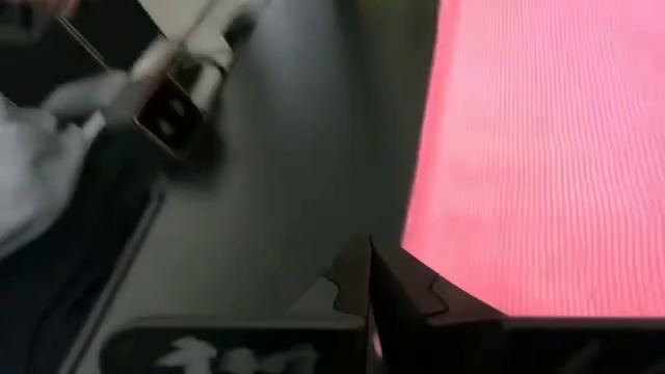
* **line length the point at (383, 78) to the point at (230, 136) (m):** 0.109
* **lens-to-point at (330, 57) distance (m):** 0.244
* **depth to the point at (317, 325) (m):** 0.035
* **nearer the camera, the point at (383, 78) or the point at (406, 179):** point at (406, 179)
